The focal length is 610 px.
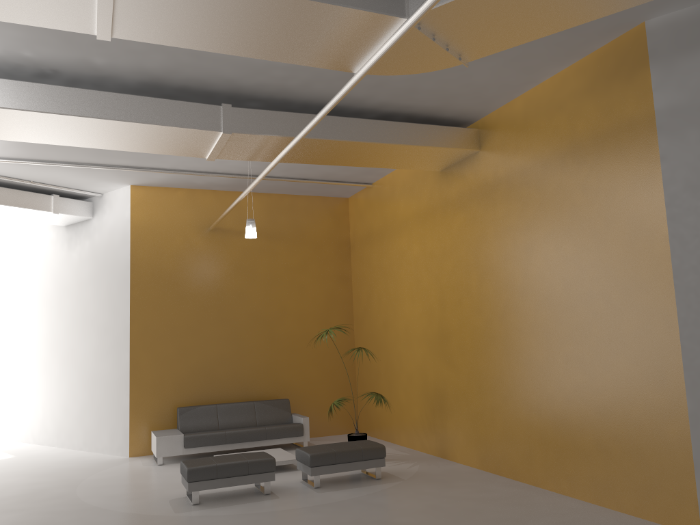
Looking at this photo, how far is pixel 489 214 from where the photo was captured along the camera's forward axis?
768cm

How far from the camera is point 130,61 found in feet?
19.4

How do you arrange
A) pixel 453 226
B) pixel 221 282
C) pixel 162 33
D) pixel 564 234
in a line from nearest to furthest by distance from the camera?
pixel 162 33
pixel 564 234
pixel 453 226
pixel 221 282

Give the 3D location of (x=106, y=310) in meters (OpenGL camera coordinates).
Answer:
(-4.20, -0.82, -10.47)

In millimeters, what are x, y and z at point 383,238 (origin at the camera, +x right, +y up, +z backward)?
(573, 419, -10476)

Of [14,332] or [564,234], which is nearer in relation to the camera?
[564,234]

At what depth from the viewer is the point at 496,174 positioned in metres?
7.56

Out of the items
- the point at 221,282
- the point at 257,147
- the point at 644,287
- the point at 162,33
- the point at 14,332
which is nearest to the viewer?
the point at 162,33

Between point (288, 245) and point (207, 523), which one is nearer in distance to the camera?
point (207, 523)

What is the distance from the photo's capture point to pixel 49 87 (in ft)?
19.5

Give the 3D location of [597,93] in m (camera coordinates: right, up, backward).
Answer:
(2.47, 1.68, -6.05)

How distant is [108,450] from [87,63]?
266 inches

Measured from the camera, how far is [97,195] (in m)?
10.8

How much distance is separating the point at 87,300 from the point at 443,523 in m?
7.85

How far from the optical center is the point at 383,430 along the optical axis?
10.4m

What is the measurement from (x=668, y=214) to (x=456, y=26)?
2.49m

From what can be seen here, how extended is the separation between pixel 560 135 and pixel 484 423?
367 centimetres

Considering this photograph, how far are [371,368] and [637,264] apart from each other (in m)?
6.03

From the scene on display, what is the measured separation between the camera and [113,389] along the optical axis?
1018cm

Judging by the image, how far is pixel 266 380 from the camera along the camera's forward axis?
10801mm

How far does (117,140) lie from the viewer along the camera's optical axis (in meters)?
6.72

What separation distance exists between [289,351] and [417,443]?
2.98 metres

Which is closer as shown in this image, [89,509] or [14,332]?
[89,509]
